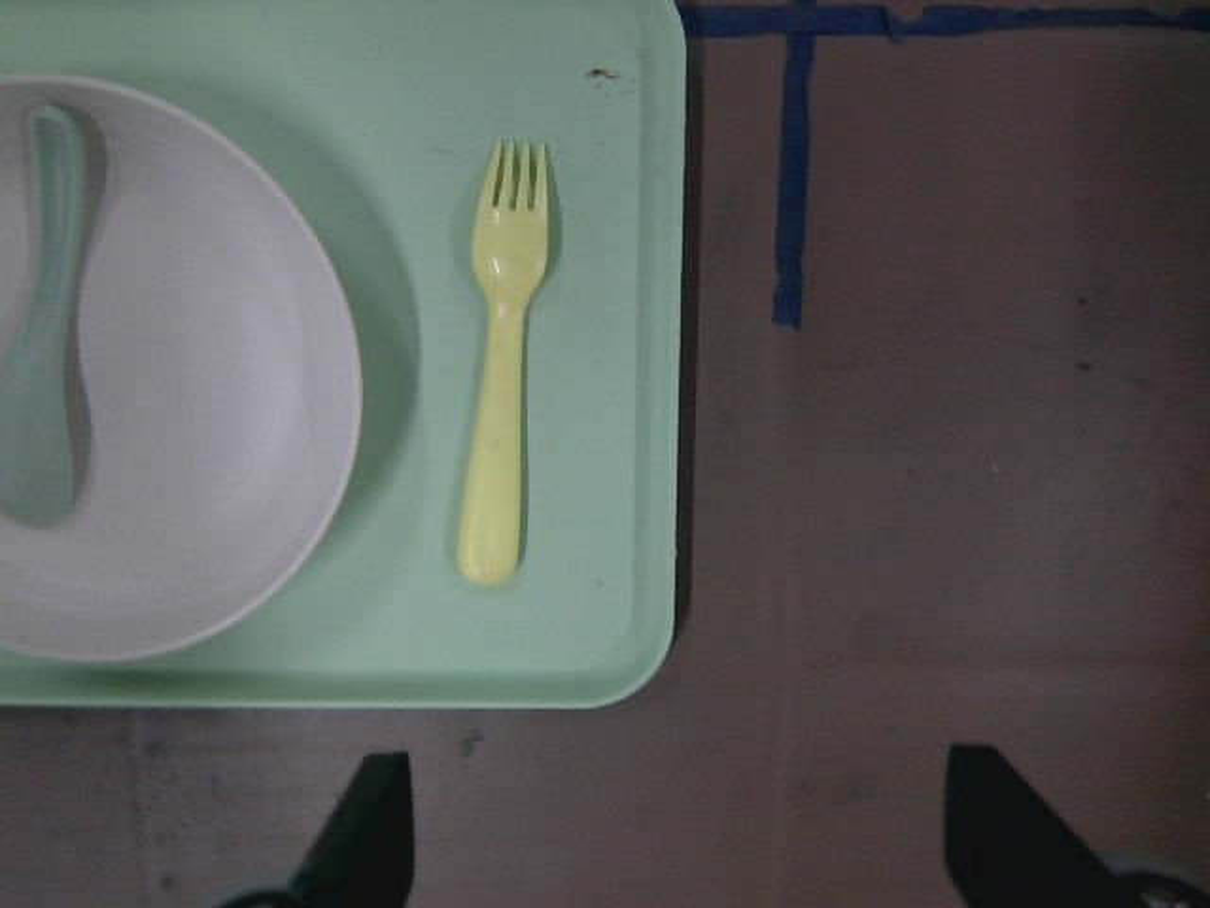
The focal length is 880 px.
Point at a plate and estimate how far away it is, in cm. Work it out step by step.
Location: (216, 341)
Opposite edges: (180, 110), (180, 646)
Size in pixels = 646 - 110 = 536 px
Real size ≈ 18.2 cm
Depth = focal length × real size / size in pixels = 880 × 18.2 / 536 = 29.9 cm
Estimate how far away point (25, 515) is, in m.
0.320
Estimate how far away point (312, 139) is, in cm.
30.2
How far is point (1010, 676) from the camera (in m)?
0.337
